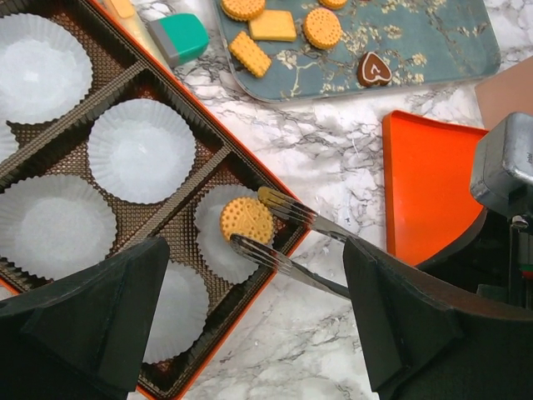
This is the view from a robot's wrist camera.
To line up sideways with the paper cup at 208,258, should the gripper move to the left or to the right? Format: JSON -> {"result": "left"}
Along the camera's axes, how far is it from the round orange cookie at 246,220 to the paper cup at 208,258 in each of left/right, up/down and forward/back? (Unit: centimetres) No need to be exact. Use signs: + is right and down and forward. Format: JSON -> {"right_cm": -3, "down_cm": 3, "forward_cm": 0}
